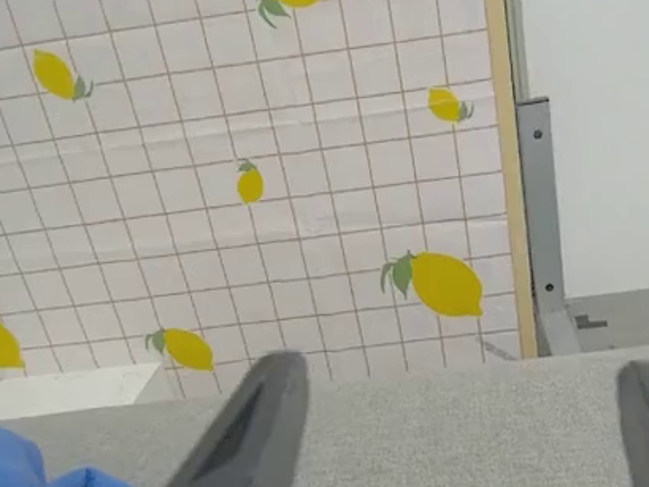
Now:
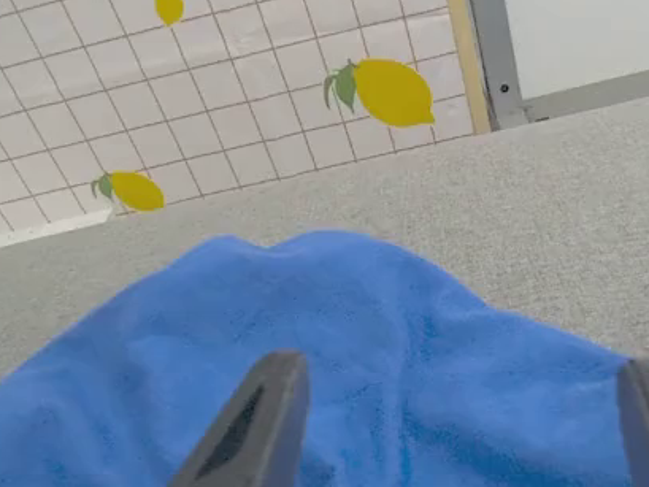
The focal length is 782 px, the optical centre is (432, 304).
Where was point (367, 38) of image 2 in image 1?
[428, 234]
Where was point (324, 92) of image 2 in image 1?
[381, 277]
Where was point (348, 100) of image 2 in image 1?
[402, 287]
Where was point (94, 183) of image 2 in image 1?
[148, 336]
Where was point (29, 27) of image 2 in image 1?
[117, 191]
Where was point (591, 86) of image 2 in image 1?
[631, 292]
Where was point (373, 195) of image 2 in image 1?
[449, 418]
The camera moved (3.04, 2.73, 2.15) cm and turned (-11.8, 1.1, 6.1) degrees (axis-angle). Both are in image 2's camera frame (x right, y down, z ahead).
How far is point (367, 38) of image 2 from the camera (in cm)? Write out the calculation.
Same point in image 1: (428, 234)
Lens distortion: small
With the camera's turn undone = (428, 234) rotated by (11.8, -1.1, -6.1) degrees = (396, 68)
Disparity in y = 68 − 38 = 30 px
Pixels from centre = 68 − 304 = -236 px
Depth = (focal length × move down − pixels from centre × move ahead) ÷ disparity = (782 × 2.73 − (-236) × 2.15) ÷ 30 = (2134.86 − (-507.4)) ÷ 30 = 2642.26 ÷ 30 = 88.1 cm
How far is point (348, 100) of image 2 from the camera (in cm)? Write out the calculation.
Same point in image 1: (402, 287)
Lens distortion: small
With the camera's turn undone = (402, 287) rotated by (11.8, -1.1, -6.1) degrees = (376, 127)
Disparity in x = 376 − 348 = 28 px
Pixels from centre = 376 − 432 = -56 px
Depth = (focal length × move right − pixels from centre × move ahead) ÷ disparity = (782 × 3.04 − (-56) × 2.15) ÷ 28 = (2377.28 − (-120.4)) ÷ 28 = 2497.68 ÷ 28 = 89.2 cm
